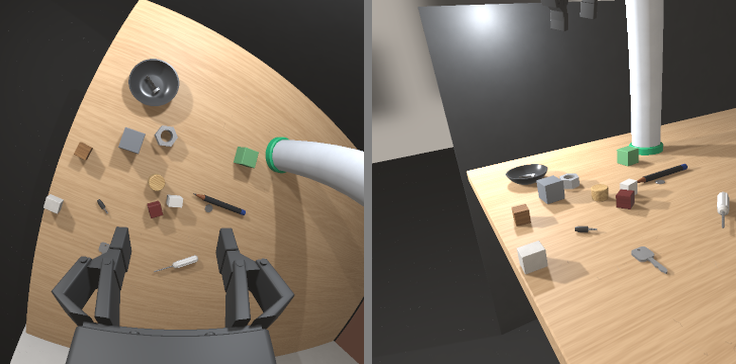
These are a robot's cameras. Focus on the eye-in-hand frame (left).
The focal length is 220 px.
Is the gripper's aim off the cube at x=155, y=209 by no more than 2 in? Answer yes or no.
No.
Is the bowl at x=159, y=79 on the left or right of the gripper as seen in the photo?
Left.
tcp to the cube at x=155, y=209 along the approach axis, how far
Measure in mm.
~237 mm.
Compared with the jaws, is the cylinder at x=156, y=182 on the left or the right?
Left.
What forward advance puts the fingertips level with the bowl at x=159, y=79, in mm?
~342 mm.
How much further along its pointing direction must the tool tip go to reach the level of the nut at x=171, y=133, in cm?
~30.3 cm.
